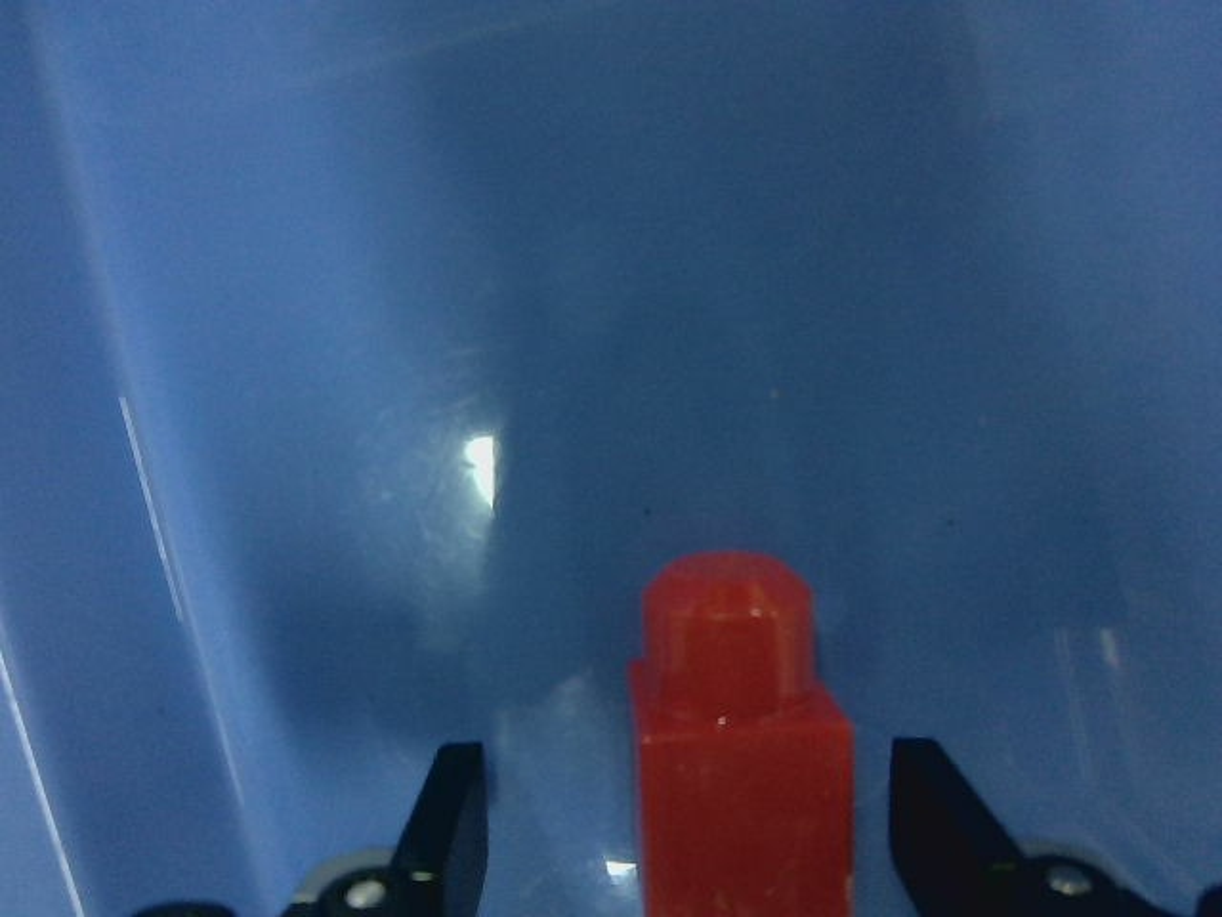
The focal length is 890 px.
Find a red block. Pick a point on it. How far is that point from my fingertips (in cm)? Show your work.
Where the fingertips would meet: pixel (684, 779), depth ≈ 16.0 cm
Red block: pixel (745, 744), depth ≈ 12.9 cm
Ahead = object depth − fingertip depth = 12.9 − 16.0 = -3.1 cm
Right of the fingertips ≈ 0.6 cm
Down from the fingertips ≈ -1.6 cm
Distance = √(ahead² + right² + down²) = √((-3.1)² + 0.6² + (-1.6)²) = 3.5 cm
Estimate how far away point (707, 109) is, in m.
0.143
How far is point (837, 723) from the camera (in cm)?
13.0
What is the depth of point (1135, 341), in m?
0.153
